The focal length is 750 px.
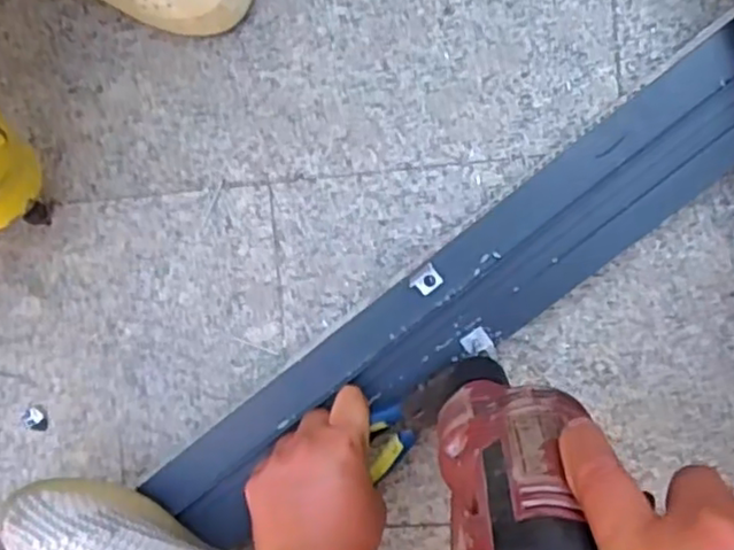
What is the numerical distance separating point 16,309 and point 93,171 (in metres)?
0.146

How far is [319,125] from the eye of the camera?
2.119 ft

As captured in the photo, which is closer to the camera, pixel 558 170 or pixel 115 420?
pixel 558 170

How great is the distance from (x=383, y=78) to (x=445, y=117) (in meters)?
0.063

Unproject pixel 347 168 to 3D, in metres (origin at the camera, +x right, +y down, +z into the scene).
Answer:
(-0.015, -0.090, 0.641)

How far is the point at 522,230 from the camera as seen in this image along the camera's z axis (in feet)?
1.828

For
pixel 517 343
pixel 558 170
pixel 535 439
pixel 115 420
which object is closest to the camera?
pixel 535 439

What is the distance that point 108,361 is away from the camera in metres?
0.696

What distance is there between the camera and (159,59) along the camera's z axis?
67.9 cm

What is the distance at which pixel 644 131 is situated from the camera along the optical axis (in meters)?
0.534

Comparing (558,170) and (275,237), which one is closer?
(558,170)

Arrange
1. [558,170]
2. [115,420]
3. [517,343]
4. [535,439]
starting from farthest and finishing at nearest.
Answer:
1. [115,420]
2. [517,343]
3. [558,170]
4. [535,439]

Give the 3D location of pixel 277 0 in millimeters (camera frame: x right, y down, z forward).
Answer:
(-75, -235, 653)

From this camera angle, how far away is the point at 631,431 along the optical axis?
592mm

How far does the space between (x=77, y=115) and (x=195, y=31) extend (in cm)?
13.8

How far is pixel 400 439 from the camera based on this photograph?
1.859ft

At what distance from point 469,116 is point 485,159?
0.124 feet

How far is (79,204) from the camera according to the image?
0.699 m

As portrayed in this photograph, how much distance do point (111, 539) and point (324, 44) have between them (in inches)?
16.69

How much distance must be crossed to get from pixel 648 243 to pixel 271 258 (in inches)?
12.40

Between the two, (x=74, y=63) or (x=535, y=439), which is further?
(x=74, y=63)

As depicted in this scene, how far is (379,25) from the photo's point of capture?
2.079 feet

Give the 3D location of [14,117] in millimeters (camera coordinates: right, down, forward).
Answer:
(-316, -142, 709)
